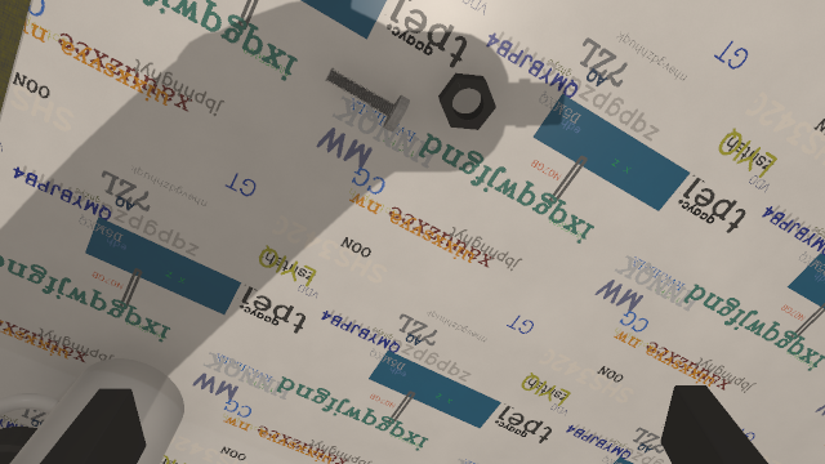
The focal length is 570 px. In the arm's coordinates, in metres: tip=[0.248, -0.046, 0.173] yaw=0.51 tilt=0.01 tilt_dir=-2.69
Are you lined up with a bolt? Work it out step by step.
Bolt: pixel (373, 99)
Going straight down, the gripper lands at: (408, 105)
Offset right in the image ≈ -0.018 m
Offset up in the image ≈ 0.002 m
Image right, in the arm's axes = (cos(yaw), sin(yaw)) = (cos(0.51), sin(0.51)) = (0.873, 0.488)
Image up, in the arm's axes = (-sin(yaw), cos(yaw)) = (-0.488, 0.873)
Move = offset right × image right + offset up × image up = -0.018 × (0.873, 0.488) + 0.002 × (-0.488, 0.873) = (-0.017, -0.007) m
Goal = tip + move = (0.248, -0.046) + (-0.017, -0.007) = (0.231, -0.053) m
Distance to move = √((-0.017)² + (-0.007)²) = 0.018 m
Lined up (within 0.02 m)? 0.018 < 0.02, so yes
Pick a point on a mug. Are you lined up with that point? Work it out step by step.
Mug: pixel (105, 374)
Going straight down, the gripper lands at: (408, 105)
Offset right in the image ≈ -0.193 m
Offset up in the image ≈ -0.173 m
Image right, in the arm's axes = (cos(yaw), sin(yaw)) = (cos(0.51), sin(0.51)) = (0.873, 0.488)
Image up, in the arm's axes = (-sin(yaw), cos(yaw)) = (-0.488, 0.873)
Move = offset right × image right + offset up × image up = -0.193 × (0.873, 0.488) + (-0.173) × (-0.488, 0.873) = (-0.084, -0.245) m
Goal = tip + move = (0.248, -0.046) + (-0.084, -0.245) = (0.164, -0.291) m
Distance to move = √((-0.084)² + (-0.245)²) = 0.259 m
Lined up (within 0.02 m)? 0.259 ≥ 0.02, so no
